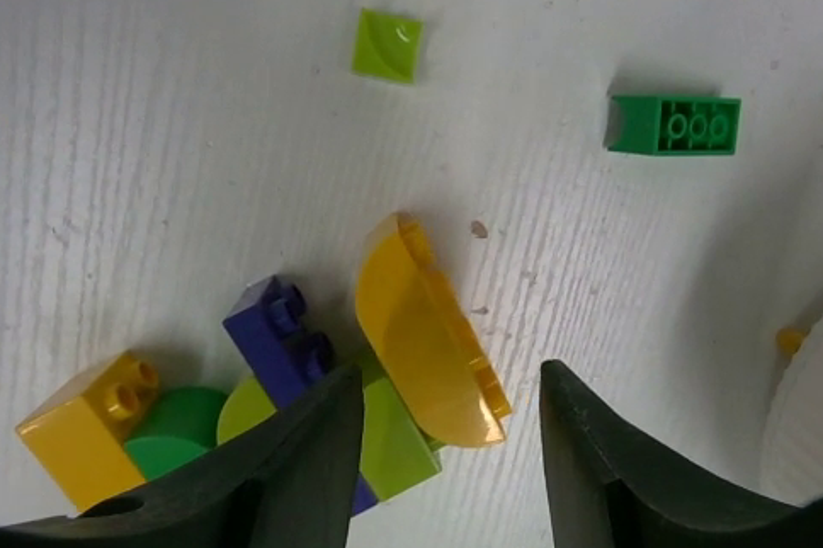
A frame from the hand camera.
Question: Can you confirm whether the yellow brick at (75, 431) is to the right of the gripper?
a: Yes
b: No
Answer: b

Question: is the small green brick at (386, 50) sitting to the left of the fingers?
a: No
b: Yes
Answer: b

Question: Which way, up or down in the image, would the yellow brick at (75, 431) have to slide to end up at the small green brick at (386, 50)?
a: down
b: up
Answer: b

Question: In the direction the gripper is pointing, would moving 3.1 cm leave the fingertips short of the small green brick at (386, 50)?
a: Yes
b: No
Answer: a

